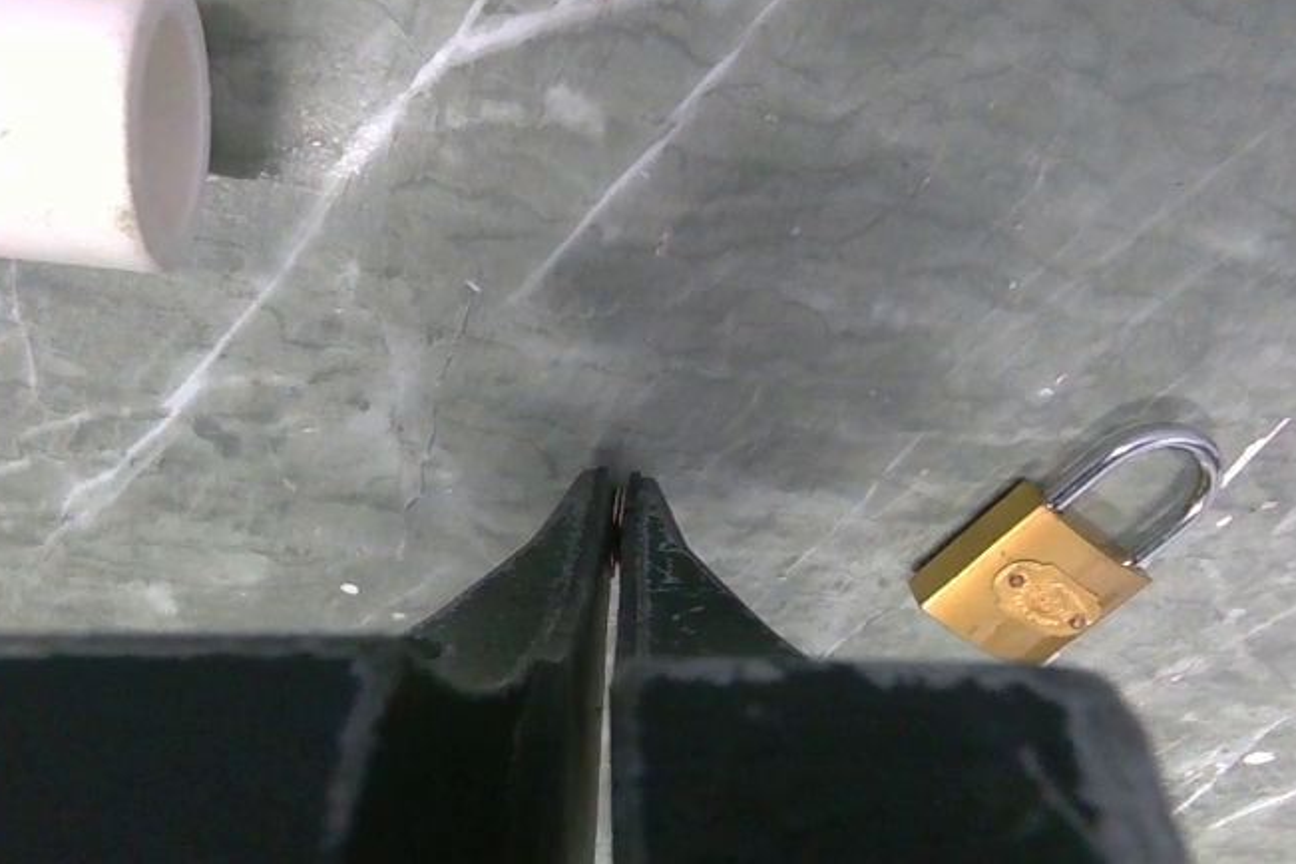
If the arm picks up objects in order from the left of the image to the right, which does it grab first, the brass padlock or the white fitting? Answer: the white fitting
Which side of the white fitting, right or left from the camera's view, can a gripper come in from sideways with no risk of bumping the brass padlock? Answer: left
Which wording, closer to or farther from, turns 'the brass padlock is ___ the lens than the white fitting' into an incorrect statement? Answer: closer to
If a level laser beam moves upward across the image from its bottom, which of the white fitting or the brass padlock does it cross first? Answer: the brass padlock
